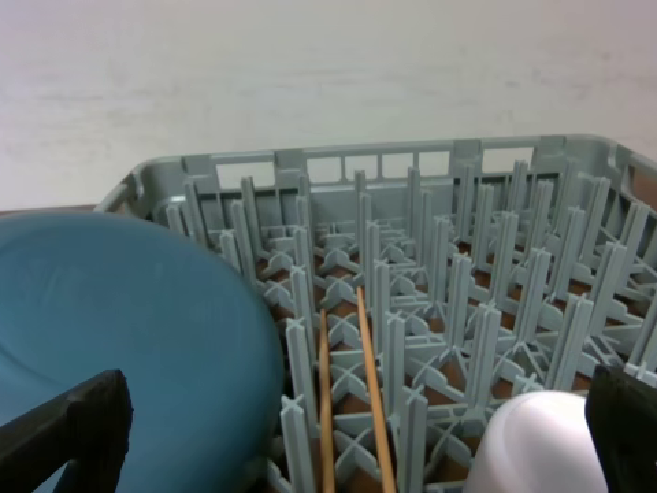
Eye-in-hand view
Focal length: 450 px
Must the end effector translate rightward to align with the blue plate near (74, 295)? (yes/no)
no
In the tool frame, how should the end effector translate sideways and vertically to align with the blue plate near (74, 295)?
5.2 in to the left, then 1.4 in down
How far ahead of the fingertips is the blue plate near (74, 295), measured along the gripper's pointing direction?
4.1 in
